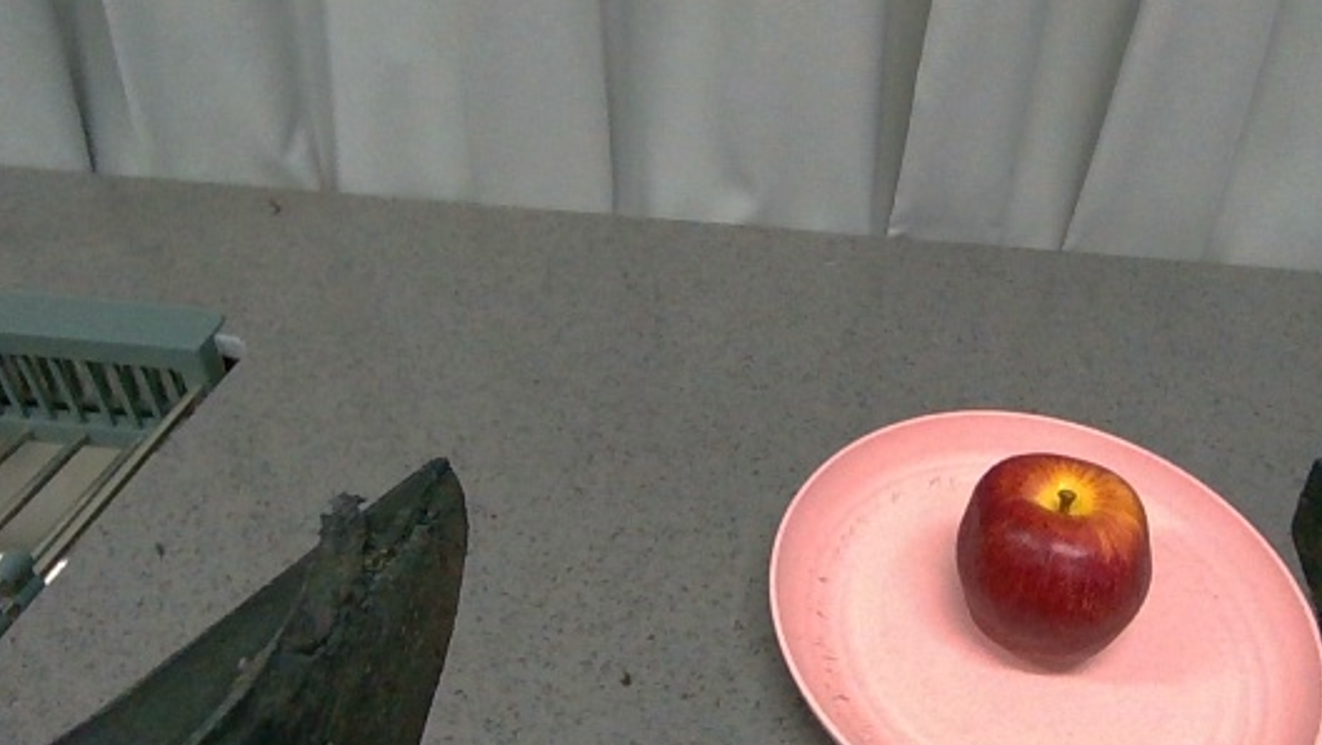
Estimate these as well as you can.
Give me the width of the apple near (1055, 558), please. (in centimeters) 7.3
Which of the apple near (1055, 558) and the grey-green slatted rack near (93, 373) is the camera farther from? grey-green slatted rack
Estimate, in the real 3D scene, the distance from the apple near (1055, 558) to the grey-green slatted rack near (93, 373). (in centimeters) 56.6
